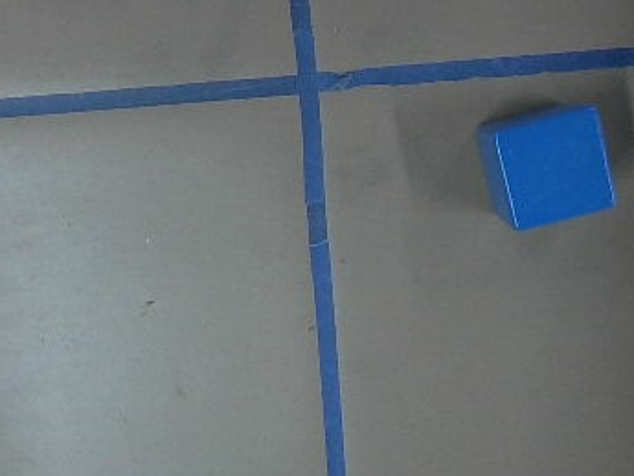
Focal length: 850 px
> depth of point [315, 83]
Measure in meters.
0.440 m
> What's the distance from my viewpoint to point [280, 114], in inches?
17.4 in
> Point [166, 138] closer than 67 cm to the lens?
Yes
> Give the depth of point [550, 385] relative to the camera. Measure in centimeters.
46.7 cm
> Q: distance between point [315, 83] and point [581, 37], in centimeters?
13.8 cm
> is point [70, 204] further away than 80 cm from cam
No
